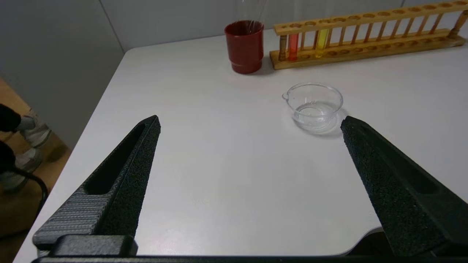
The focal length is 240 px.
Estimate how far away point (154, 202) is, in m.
0.32
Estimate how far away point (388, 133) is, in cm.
35.8
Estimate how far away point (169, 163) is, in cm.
36.7
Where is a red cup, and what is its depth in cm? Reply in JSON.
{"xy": [244, 42], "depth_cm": 46.6}
